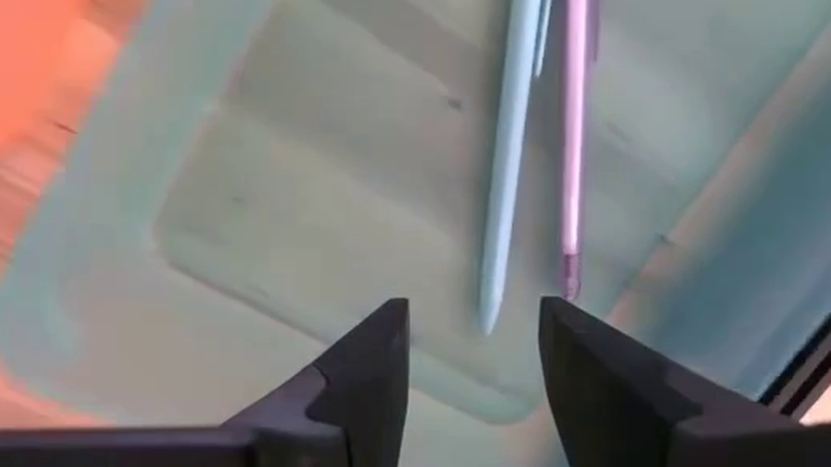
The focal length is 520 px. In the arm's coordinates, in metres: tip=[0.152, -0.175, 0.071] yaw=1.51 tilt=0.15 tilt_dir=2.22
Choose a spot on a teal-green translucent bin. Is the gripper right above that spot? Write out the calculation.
Teal-green translucent bin: pixel (311, 182)
Going straight down, the gripper lands at: (435, 221)
Error right in the image: about -0.044 m
Error up in the image: about 0.015 m
Image right, in the arm's axes = (cos(yaw), sin(yaw)) = (cos(1.51), sin(1.51)) = (0.061, 0.998)
Image up, in the arm's axes = (-sin(yaw), cos(yaw)) = (-0.998, 0.061)
Move = error right * image right + error up * image up = -0.044 * (0.061, 0.998) + 0.015 * (-0.998, 0.061) = (-0.018, -0.043) m
New position = tip + move = (0.152, -0.175) + (-0.018, -0.043) = (0.134, -0.218) m
Distance to move = sqrt((-0.018)^2 + (-0.043)^2) = 0.047 m
Lined up (within 0.02 m)? 0.047 >= 0.02, so no
